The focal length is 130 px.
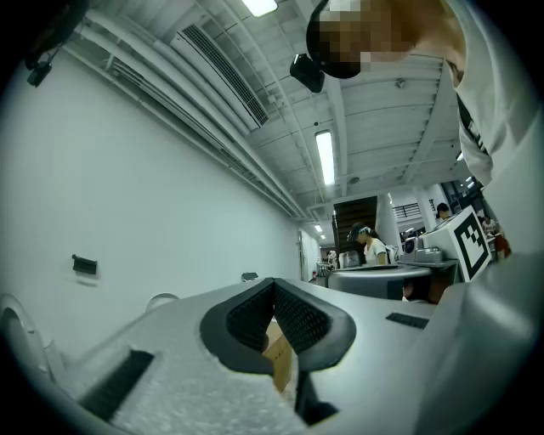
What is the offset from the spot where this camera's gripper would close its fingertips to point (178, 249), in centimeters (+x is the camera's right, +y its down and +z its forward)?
(-85.9, 25.1, 89.9)

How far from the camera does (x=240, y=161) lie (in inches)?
70.59

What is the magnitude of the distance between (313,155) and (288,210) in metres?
1.691

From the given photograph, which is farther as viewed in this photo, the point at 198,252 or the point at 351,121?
the point at 351,121

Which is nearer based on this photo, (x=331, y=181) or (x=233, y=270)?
(x=233, y=270)

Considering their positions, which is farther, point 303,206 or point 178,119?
point 303,206

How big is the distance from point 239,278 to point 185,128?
1.982 metres

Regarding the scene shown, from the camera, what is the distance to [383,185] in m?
2.645

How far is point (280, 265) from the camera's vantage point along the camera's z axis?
2811 mm

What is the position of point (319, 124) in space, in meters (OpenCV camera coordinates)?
(0.658, -1.265, 1.495)

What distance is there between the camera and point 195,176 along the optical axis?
4.312 feet

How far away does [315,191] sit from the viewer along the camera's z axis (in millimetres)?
3138

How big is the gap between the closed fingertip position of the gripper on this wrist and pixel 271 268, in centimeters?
253.5

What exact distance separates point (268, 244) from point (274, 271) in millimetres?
600

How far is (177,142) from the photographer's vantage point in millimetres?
1109

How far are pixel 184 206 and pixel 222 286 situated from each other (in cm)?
98.4

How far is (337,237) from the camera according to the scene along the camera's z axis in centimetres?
416.2

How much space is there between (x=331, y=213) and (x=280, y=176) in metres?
2.355

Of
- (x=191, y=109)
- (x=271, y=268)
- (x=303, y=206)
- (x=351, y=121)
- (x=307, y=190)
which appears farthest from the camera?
(x=303, y=206)

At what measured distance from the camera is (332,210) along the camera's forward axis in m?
3.771

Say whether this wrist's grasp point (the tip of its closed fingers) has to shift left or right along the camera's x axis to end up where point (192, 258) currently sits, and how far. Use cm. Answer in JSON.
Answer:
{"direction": "left", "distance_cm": 78.1}

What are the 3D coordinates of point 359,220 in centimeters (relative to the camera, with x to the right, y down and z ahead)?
(275.1, 13.5, 358.8)

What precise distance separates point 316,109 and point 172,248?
220.1cm

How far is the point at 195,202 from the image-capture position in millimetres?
1274

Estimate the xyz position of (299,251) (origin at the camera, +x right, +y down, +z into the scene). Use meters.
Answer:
(0.960, 1.189, 4.238)

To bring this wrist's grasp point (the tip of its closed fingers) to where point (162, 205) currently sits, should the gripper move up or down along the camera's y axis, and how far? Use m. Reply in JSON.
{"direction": "up", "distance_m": 0.152}

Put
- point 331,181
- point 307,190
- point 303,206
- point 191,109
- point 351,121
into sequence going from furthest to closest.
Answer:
point 303,206 → point 307,190 → point 331,181 → point 351,121 → point 191,109
